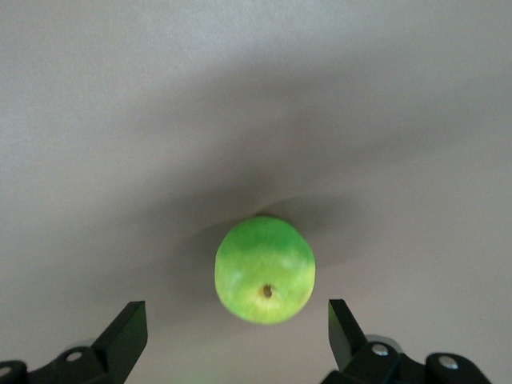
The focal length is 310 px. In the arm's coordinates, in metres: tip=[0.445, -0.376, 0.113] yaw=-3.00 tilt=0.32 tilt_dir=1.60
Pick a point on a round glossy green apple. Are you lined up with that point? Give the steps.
Round glossy green apple: pixel (264, 260)
Spot straight below the gripper: (249, 204)
Offset right in the image ≈ 0.014 m
Offset up in the image ≈ -0.015 m
Image right, in the arm's axes = (cos(yaw), sin(yaw)) = (cos(-3.00), sin(-3.00)) = (-0.990, -0.141)
Image up, in the arm's axes = (-sin(yaw), cos(yaw)) = (0.141, -0.990)
Move = offset right * image right + offset up * image up = 0.014 * (-0.990, -0.141) + (-0.015) * (0.141, -0.990) = (-0.016, 0.013) m
New position = tip + move = (0.445, -0.376) + (-0.016, 0.013) = (0.429, -0.363) m
Distance to move = sqrt((-0.016)^2 + 0.013^2) = 0.021 m
Lined up (within 0.02 m)? 0.021 >= 0.02, so no
